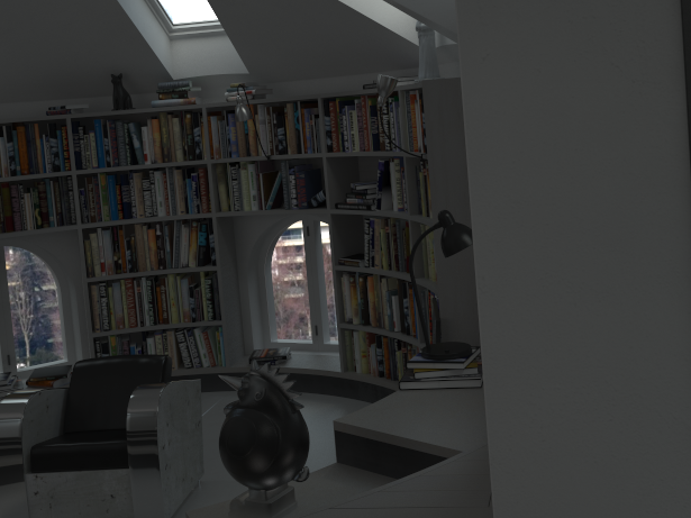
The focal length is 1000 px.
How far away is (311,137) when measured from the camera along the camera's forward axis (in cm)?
667

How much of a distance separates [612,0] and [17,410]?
380 cm

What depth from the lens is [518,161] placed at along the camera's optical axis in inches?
92.7

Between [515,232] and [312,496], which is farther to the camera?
[312,496]

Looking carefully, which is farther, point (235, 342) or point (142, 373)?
point (235, 342)

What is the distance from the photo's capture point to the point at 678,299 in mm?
2324

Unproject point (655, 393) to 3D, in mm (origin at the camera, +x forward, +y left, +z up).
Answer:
(2374, -742, -323)

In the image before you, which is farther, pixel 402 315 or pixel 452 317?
pixel 402 315

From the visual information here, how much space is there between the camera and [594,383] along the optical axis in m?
2.40

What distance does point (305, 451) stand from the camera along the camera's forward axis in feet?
11.8

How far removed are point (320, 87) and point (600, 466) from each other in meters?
4.92

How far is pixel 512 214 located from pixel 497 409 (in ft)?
1.59

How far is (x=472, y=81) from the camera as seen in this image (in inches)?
92.4

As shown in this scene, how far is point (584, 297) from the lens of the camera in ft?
7.78

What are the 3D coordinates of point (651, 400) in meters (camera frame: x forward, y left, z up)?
(2.38, -0.73, -0.34)

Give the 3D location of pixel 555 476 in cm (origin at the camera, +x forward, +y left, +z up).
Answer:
(246, -52, -53)

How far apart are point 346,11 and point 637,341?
3.94 metres

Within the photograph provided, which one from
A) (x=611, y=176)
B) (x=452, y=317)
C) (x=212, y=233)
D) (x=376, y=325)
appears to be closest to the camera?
(x=611, y=176)

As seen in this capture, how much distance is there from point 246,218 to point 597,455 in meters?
5.22

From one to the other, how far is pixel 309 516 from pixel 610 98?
1654 mm

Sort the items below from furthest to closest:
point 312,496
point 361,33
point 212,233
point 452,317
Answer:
point 212,233
point 361,33
point 452,317
point 312,496

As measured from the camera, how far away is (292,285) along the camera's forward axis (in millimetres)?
28203

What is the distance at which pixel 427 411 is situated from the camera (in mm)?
4104
